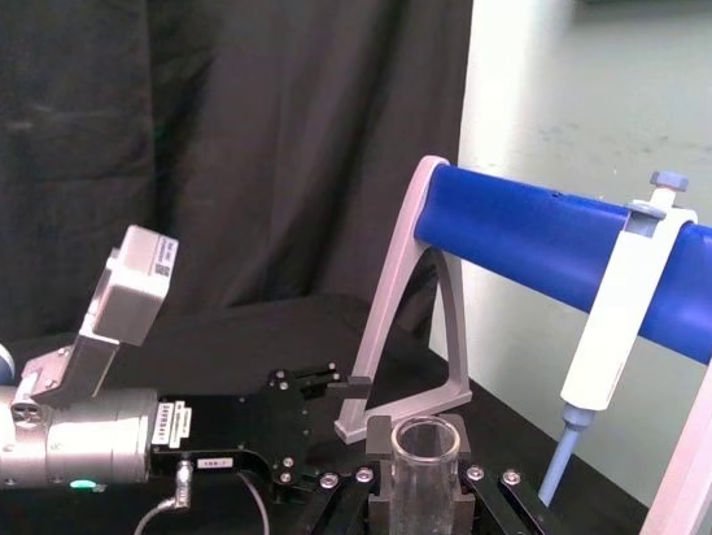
Is the spot at pixel (151, 386) located more distant from the camera compared to the spot at pixel (245, 340)? Answer: no
The spot at pixel (143, 127) is how far from the camera? Round it. Answer: 69 centimeters
Checking: how far is the spot at pixel (566, 487) from my camera right now? Round it. Answer: 48 centimeters
please estimate depth for the spot at pixel (579, 305)
Round it. Answer: 33 centimeters
Camera distance of the spot at pixel (196, 235)? Round it. Answer: 77 centimeters
Tell me the distance between the spot at pixel (143, 127) and the spot at pixel (269, 199). Round it. Answer: 20 centimeters
distance camera the spot at pixel (269, 199)
Round it. Answer: 78 centimeters
